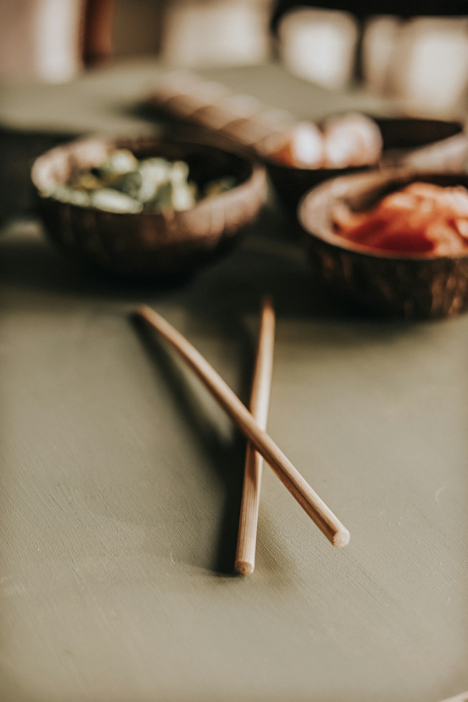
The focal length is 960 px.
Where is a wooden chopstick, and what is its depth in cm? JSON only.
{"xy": [251, 453], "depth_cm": 45.7}
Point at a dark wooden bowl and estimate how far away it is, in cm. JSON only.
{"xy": [149, 229], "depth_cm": 56.3}
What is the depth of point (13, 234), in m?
0.696
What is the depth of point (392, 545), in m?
0.423
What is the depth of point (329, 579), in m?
0.410
